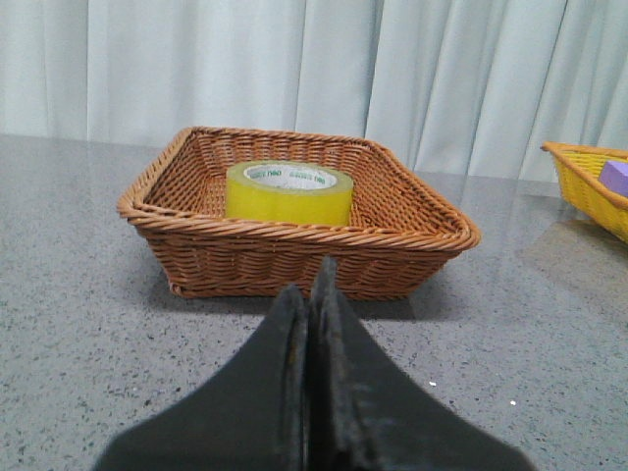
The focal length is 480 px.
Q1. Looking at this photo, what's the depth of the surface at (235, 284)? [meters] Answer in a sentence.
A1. The estimated depth of the surface at (235, 284) from the camera is 0.326 m.

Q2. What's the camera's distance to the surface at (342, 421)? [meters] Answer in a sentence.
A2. The distance between the lens and the surface at (342, 421) is 0.067 m.

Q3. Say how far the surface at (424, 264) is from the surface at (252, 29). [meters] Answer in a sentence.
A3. The surface at (252, 29) lies at a distance from the surface at (424, 264) of about 0.523 m.

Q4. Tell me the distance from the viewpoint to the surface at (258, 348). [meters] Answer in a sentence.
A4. The depth of the surface at (258, 348) is 0.087 m.

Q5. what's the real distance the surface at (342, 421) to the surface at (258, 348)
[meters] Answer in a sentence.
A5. The actual distance between the surface at (342, 421) and the surface at (258, 348) is close to 0.025 m.

